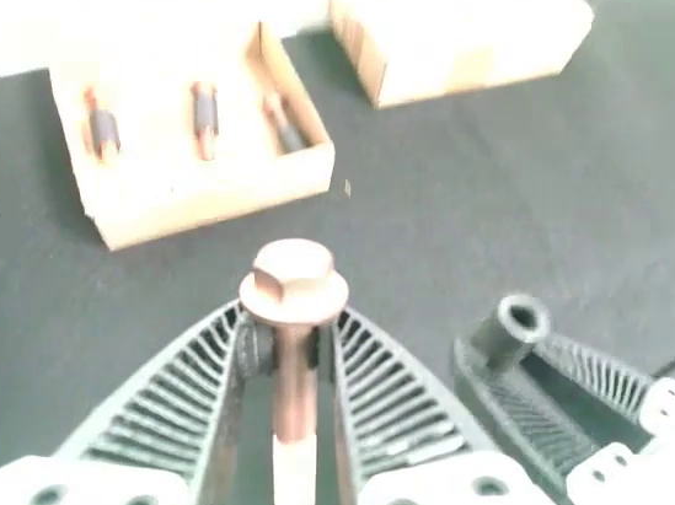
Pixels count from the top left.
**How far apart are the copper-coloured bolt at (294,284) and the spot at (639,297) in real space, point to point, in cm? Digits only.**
35.1

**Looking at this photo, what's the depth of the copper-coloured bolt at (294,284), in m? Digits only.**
0.116

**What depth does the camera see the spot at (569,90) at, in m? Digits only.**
0.494

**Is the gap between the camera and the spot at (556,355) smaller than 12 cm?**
no

